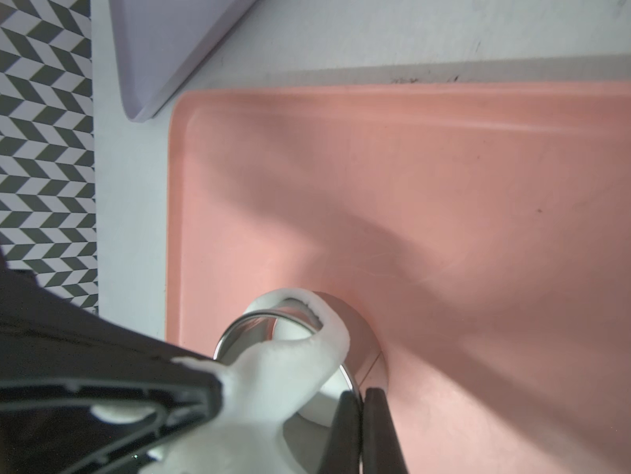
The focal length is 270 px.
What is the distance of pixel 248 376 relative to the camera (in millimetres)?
87

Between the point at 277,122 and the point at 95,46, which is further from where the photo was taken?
the point at 95,46

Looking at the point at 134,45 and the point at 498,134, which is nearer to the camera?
the point at 498,134

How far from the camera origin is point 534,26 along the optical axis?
0.082 meters

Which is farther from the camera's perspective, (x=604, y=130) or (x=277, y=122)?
(x=277, y=122)

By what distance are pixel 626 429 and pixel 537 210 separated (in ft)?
0.230

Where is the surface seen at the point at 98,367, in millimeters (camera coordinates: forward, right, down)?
(75, -57, 32)

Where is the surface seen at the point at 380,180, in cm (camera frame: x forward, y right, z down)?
(11.9, 3.1, -2.4)

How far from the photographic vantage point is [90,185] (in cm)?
49.2

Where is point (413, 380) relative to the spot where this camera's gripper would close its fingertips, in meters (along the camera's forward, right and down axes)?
(0.024, 0.037, 0.009)

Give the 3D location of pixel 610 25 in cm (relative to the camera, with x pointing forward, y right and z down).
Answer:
(7.1, 8.6, -5.8)

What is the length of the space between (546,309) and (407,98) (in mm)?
89

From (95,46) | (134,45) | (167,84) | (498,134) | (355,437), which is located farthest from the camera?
(95,46)

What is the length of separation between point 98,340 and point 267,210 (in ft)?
0.350

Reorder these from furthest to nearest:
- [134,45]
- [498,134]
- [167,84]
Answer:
1. [134,45]
2. [167,84]
3. [498,134]

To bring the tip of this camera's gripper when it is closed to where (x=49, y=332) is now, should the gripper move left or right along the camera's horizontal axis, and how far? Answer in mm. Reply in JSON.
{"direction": "left", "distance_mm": 79}

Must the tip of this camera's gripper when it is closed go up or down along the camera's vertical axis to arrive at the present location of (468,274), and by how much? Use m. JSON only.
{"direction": "up", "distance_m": 0.040}

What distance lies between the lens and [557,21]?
0.078 metres

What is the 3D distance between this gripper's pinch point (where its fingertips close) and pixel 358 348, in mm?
28

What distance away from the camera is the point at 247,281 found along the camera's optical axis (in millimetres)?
190

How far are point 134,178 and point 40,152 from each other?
0.217 metres

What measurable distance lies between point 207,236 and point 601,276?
23.1 centimetres

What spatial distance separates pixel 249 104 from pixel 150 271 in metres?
0.242

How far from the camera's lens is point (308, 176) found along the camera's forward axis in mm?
147

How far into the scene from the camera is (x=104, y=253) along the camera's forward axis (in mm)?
478

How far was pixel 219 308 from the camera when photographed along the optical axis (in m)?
0.218

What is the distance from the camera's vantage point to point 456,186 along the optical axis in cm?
9.8
